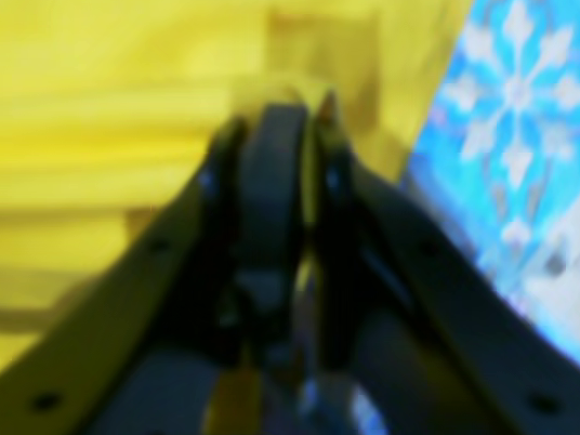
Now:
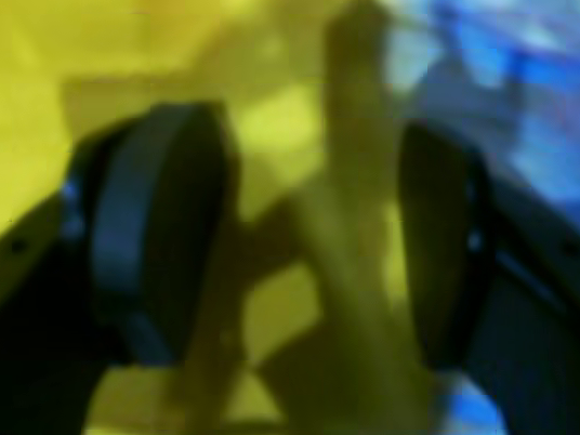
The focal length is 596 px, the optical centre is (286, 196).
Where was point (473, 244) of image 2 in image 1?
on the gripper
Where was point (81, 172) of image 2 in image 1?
on the gripper
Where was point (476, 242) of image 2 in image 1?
on the gripper
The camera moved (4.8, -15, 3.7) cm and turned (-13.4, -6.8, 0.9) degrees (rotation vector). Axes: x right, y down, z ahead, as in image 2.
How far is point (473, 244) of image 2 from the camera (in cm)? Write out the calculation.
In image 1: it moves with the camera, so can't triangulate
Estimated depth ≈ 8.5 cm
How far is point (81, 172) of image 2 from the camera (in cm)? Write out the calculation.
In image 1: it moves with the camera, so can't triangulate
Estimated depth ≈ 8.6 cm
